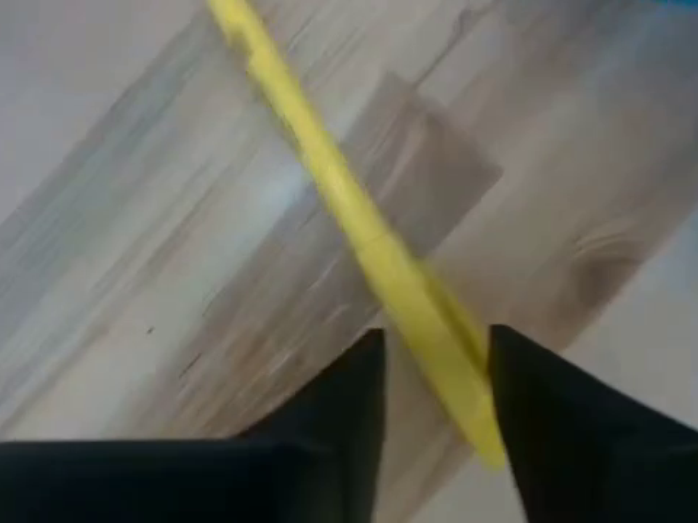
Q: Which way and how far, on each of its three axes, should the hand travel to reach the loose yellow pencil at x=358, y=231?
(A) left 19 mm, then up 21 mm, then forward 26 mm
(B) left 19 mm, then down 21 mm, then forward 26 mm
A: A
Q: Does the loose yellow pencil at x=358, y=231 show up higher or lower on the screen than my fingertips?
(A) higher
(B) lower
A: A
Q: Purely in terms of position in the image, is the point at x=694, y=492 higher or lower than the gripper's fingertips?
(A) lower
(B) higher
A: A
